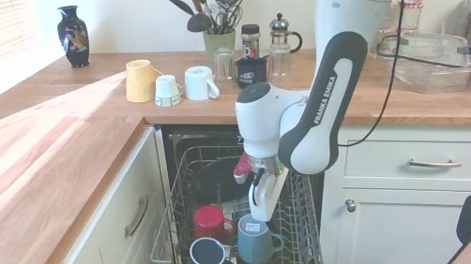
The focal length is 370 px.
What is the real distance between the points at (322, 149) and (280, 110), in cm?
12.5
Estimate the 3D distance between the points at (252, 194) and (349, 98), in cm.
26.5
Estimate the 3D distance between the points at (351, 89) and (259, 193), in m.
0.279
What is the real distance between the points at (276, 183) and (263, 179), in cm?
5.0
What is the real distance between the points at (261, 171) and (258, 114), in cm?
13.1
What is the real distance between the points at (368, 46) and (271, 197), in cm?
36.0
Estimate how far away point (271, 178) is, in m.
0.758
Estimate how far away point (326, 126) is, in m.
0.597
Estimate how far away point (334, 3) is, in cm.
56.4
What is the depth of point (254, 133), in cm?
71.0
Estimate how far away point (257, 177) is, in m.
0.736
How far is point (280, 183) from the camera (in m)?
0.806
